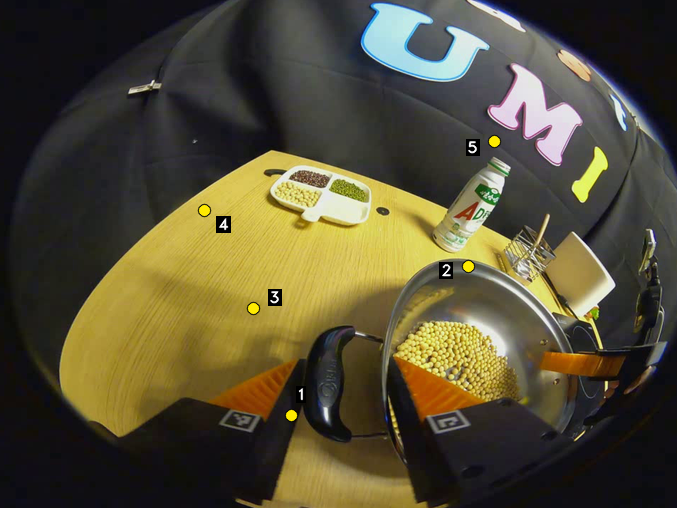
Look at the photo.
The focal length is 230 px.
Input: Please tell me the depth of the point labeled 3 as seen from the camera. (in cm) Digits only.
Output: 19.2
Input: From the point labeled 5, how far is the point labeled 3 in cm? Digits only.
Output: 70.2
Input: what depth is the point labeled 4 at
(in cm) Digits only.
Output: 26.8
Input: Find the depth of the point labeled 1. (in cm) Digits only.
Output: 8.1
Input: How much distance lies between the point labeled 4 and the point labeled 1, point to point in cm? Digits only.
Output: 29.0
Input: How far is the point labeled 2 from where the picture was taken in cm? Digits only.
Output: 21.4
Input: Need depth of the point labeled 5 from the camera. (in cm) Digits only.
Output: 44.8
